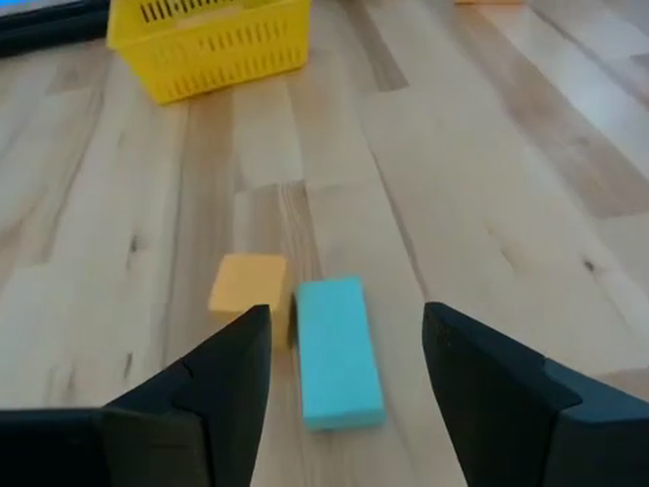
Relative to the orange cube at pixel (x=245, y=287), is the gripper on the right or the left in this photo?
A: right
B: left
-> A
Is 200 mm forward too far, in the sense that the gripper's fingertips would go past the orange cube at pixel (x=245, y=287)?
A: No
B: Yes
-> B
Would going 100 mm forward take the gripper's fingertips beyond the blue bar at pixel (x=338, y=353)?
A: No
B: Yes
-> B
